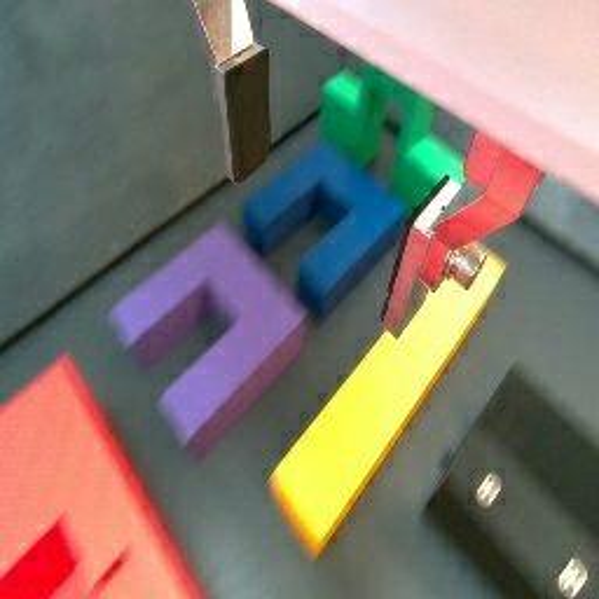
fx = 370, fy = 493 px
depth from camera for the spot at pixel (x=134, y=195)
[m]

0.319 meters

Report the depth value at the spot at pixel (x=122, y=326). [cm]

25.5 centimeters

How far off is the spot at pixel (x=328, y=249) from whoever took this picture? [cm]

28.6 centimeters

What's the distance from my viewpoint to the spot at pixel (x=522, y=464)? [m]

0.231 meters

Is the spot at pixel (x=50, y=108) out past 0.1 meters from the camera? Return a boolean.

True

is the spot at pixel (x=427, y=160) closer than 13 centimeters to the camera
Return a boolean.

False

